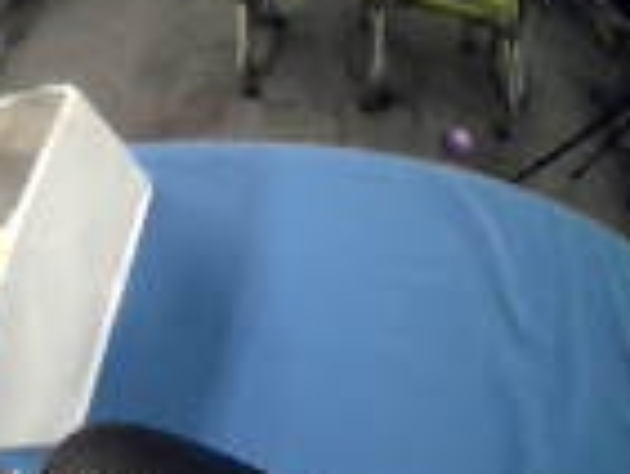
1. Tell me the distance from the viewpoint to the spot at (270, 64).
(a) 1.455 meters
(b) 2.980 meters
(a)
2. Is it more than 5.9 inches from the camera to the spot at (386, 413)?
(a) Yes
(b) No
(a)
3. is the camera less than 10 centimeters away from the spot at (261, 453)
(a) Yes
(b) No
(b)
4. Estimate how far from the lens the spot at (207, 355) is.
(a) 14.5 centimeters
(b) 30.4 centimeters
(b)
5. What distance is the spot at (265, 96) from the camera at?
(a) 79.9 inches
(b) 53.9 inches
(b)
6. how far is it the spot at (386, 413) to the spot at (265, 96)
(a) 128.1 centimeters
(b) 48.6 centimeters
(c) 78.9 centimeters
(a)
